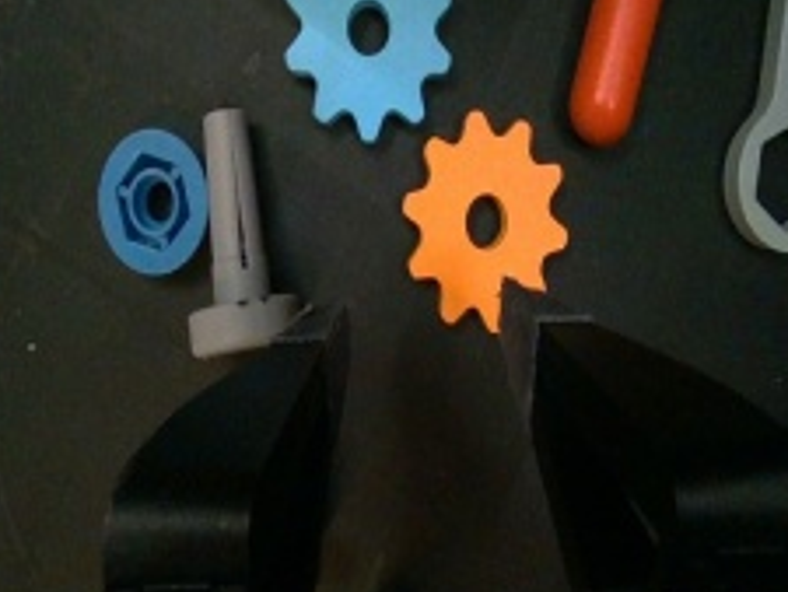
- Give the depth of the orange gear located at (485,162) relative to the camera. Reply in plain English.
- It's 7 inches away.
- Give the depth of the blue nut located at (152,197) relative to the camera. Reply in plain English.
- Somewhere near 7 inches.
